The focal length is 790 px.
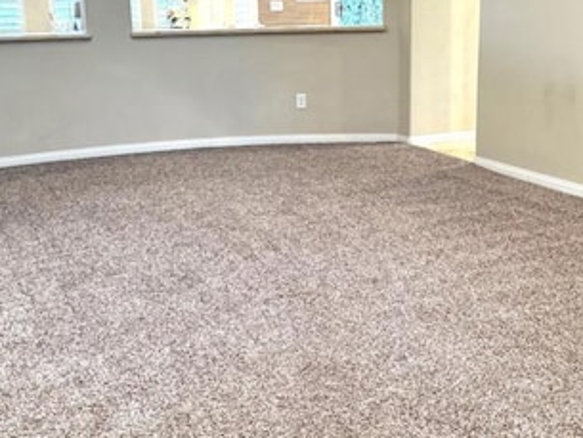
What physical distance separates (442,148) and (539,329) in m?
3.33

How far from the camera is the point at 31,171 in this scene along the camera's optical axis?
17.9 ft

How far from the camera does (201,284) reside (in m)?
3.30

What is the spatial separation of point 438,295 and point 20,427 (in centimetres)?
159

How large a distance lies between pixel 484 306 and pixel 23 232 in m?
2.38

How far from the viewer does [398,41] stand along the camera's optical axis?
19.8 feet

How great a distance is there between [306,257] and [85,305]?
100cm

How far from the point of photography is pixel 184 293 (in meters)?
3.20

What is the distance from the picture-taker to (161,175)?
5.25 metres

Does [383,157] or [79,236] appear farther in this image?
[383,157]

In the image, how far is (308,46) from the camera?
6.05 metres

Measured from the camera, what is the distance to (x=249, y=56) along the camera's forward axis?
6020 millimetres

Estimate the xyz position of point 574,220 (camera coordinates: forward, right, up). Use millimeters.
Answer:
(4029, 1459, -8)

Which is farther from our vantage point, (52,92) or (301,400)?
(52,92)

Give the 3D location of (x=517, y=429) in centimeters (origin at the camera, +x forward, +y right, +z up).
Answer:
(216, 61, -57)

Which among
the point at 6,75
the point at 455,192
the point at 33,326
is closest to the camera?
the point at 33,326

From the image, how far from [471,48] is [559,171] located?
1.83 m

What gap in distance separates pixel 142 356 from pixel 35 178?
2900mm

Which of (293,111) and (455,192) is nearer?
(455,192)

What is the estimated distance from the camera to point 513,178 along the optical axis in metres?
4.96

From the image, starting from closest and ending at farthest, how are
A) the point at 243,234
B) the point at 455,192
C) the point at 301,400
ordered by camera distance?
the point at 301,400
the point at 243,234
the point at 455,192

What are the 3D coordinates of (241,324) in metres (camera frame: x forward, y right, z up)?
(2.89, -0.18, -0.38)

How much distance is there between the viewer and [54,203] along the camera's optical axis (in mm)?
4607
